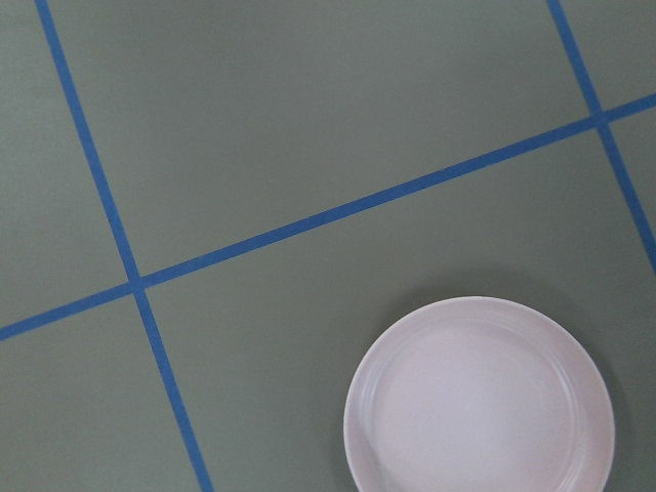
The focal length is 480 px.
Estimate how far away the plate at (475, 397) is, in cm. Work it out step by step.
Real span ~ 19.5 cm
Opposite edges: (349, 394), (607, 394)
Span in pixels = 607 - 349 = 258 px
Depth = focal length * real span / span in pixels = 480 * 19.5 / 258 = 36.3 cm
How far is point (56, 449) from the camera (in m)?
0.401
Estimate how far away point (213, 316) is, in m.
0.398
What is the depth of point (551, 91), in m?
0.389
